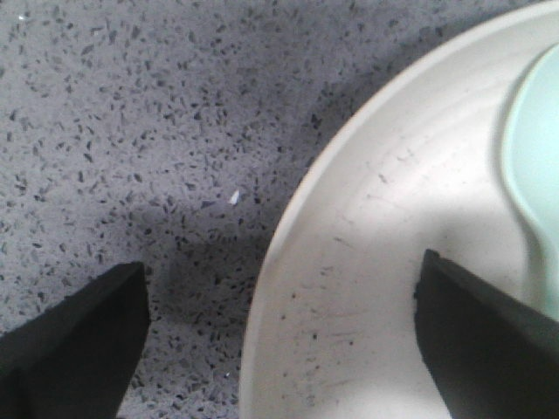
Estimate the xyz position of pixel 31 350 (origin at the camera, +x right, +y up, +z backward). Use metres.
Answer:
(-0.040, -0.026, -0.070)

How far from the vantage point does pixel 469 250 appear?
129mm

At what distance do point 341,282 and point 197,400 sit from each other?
0.056m

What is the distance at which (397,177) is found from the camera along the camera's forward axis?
12.5cm

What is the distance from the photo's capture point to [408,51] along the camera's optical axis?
130mm

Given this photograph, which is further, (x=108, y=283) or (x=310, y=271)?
(x=310, y=271)

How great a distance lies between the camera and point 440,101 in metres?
0.118

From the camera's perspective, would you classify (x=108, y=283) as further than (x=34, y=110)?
No

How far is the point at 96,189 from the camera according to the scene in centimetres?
13.0

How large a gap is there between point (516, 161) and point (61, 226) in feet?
0.441

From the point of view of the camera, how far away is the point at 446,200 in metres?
0.128

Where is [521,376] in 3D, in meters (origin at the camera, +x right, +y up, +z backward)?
(0.041, -0.032, -0.074)

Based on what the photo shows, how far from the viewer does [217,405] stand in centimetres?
13.0

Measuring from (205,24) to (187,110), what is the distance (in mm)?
27

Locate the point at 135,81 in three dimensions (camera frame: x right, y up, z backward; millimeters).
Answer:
(-44, 33, -130)

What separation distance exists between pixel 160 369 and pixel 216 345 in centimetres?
1.8

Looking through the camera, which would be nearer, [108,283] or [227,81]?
[108,283]

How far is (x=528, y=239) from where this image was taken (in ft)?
0.424

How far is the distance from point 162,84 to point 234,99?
22 mm

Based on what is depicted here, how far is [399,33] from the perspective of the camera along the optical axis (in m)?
0.130

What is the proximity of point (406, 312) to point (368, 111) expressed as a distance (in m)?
0.064
